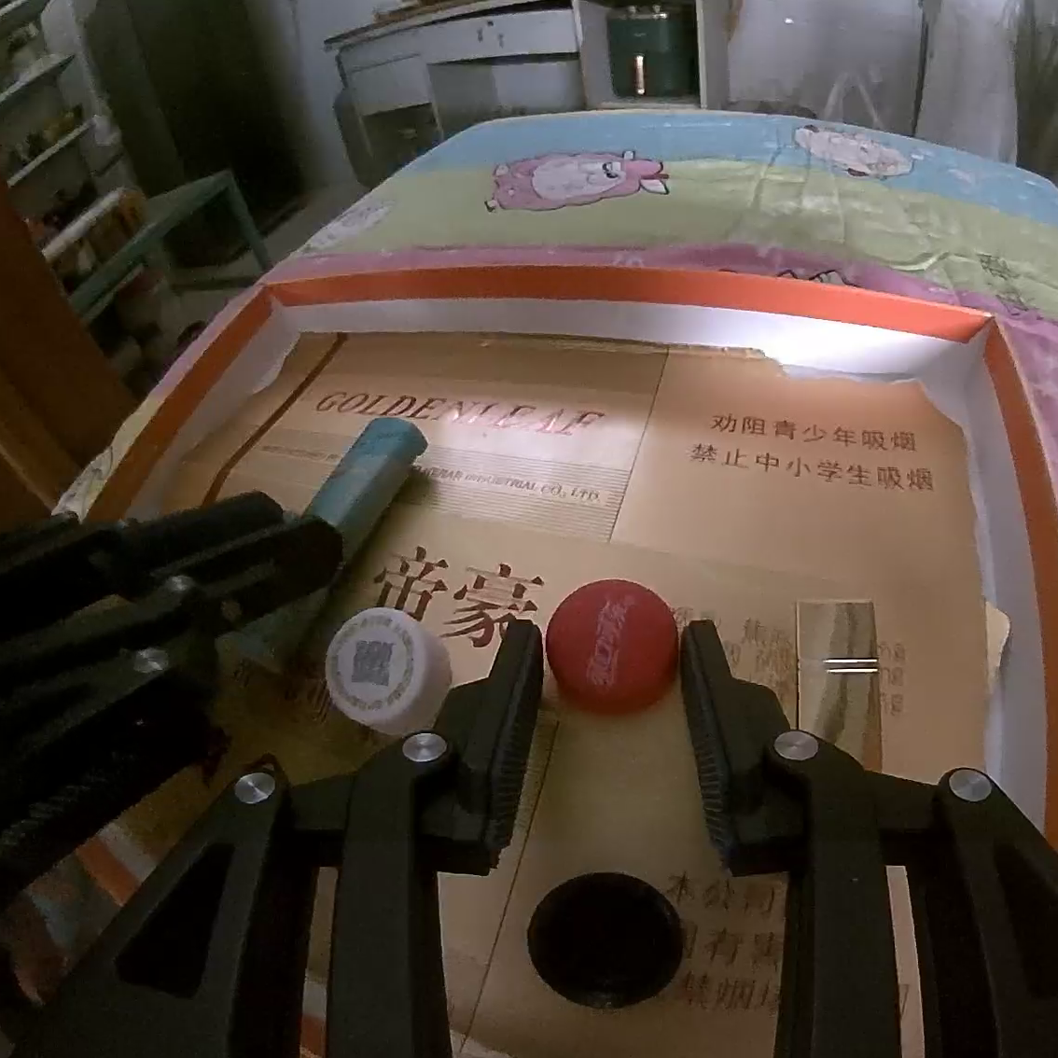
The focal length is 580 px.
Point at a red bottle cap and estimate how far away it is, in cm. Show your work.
Position in the image: (615, 643)
Edge pixels: (612, 578), (612, 715)
Apparent size = 715 - 578 = 137 px
True size ≈ 3.0 cm
Distance from the camera = focal length · true size / apparent size = 580 · 3.0 / 137 = 12.7 cm
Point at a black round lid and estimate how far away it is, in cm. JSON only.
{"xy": [605, 937], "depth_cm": 8.6}
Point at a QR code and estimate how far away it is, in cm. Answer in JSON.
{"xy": [378, 664], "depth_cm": 12.1}
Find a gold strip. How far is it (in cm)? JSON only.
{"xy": [837, 666], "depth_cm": 11.9}
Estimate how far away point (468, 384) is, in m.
0.20
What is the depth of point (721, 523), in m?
0.15
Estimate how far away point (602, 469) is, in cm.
16.7
